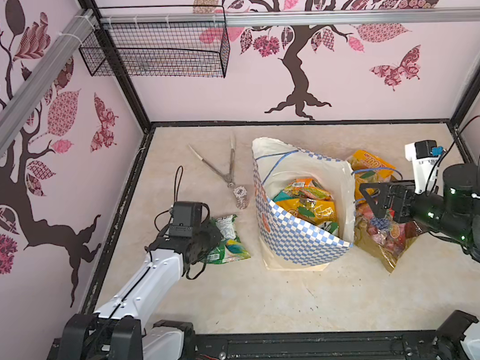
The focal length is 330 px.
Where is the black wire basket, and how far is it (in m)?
(147, 50), 1.241 m
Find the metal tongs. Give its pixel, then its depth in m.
(230, 182), 1.061 m
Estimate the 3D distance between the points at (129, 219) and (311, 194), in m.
0.565
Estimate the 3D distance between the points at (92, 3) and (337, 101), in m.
0.824
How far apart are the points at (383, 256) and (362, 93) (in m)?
0.601
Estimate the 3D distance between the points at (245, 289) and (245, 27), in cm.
75.7
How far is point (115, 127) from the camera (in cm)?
107.3
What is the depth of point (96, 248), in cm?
97.0
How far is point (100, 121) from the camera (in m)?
0.993
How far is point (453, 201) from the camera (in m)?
0.478
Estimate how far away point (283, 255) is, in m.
0.812
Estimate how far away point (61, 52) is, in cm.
76.7
